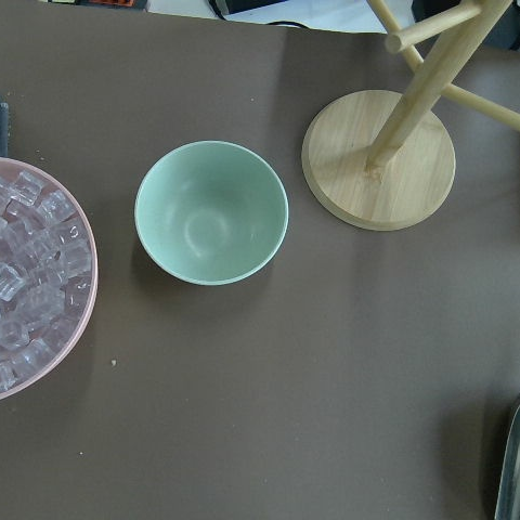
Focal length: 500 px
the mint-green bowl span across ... 13.3 cm
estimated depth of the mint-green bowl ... 48.5 cm
